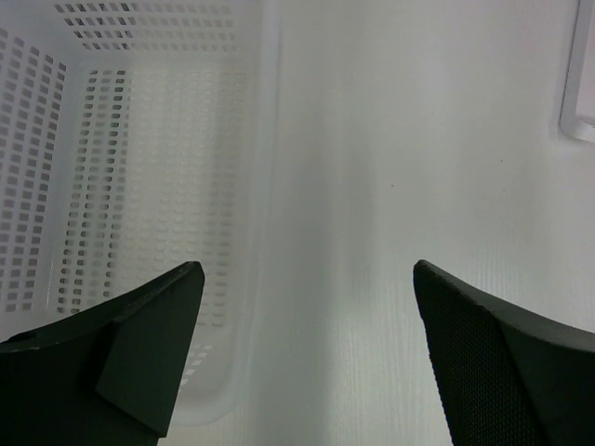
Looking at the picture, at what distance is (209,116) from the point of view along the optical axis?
367mm

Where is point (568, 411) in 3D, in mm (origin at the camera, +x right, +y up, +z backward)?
(45, -32, -61)

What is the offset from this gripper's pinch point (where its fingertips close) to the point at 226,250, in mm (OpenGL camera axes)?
(-74, -7, -201)

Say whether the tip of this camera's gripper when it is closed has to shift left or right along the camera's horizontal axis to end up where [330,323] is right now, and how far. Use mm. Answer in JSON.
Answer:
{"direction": "right", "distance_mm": 26}

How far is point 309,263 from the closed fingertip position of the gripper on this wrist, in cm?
19.9

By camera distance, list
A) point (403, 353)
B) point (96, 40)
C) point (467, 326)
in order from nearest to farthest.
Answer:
point (467, 326) → point (403, 353) → point (96, 40)

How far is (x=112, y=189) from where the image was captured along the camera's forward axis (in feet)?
1.19

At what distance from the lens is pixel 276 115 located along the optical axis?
366 mm

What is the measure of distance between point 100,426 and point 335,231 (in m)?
0.28

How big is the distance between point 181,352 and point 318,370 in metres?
0.23

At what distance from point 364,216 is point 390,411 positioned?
18.1 centimetres

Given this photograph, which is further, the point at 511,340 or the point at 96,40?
the point at 96,40

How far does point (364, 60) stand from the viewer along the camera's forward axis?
36.9 cm

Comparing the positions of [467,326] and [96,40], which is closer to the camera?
[467,326]

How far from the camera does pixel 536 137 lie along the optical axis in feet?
1.16

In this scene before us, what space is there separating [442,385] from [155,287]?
98mm

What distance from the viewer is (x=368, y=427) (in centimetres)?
32.8

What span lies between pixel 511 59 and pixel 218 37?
294 millimetres

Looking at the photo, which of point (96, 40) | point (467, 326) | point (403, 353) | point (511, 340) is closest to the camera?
point (511, 340)

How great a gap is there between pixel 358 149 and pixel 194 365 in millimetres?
259

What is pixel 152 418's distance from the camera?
104mm

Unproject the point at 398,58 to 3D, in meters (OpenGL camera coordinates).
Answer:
(0.098, 0.169, -0.368)

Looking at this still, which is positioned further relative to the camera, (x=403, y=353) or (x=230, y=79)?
(x=230, y=79)

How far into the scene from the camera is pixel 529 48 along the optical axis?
36.4cm

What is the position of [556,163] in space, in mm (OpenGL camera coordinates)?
(247, 59, -349)

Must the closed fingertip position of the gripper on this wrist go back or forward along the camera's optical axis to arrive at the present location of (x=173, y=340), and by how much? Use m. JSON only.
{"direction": "back", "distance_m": 0.030}

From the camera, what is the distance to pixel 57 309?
0.35 m
